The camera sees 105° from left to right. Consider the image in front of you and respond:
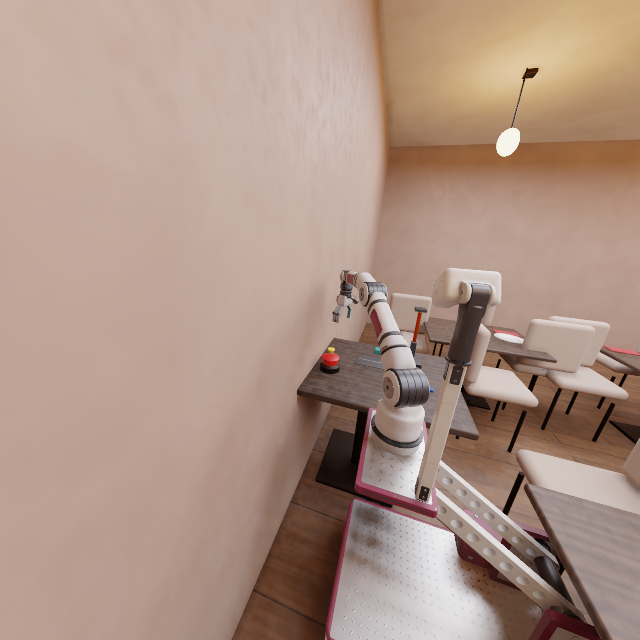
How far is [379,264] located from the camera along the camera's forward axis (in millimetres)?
4597

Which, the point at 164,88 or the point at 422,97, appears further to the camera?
the point at 422,97

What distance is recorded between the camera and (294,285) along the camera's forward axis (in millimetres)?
1016

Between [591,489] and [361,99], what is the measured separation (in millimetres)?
2476

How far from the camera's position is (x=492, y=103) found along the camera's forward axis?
261.4 centimetres

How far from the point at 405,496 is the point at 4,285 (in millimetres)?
833

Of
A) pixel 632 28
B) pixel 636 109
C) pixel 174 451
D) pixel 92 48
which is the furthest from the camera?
pixel 636 109

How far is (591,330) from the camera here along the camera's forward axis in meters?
2.040

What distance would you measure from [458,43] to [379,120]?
30.35 inches

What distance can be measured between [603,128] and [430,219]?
204.7 centimetres

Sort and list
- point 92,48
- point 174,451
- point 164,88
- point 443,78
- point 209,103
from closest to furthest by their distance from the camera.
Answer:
point 92,48 → point 164,88 → point 209,103 → point 174,451 → point 443,78

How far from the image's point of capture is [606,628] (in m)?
0.563

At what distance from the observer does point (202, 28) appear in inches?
16.91

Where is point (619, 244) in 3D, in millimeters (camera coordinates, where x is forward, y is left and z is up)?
(3540, -4347, 1096)

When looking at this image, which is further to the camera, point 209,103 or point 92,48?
point 209,103

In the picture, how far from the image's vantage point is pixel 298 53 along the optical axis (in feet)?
2.479

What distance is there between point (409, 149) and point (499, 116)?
135.0cm

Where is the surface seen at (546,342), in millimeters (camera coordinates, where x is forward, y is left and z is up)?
(2156, -2002, -199)

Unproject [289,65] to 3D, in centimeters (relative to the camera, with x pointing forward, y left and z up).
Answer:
(71.7, 9.0, 74.9)

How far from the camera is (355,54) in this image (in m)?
1.335

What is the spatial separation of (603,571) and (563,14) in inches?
117.18

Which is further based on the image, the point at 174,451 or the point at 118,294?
the point at 174,451

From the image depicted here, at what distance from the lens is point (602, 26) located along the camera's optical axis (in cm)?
166.9
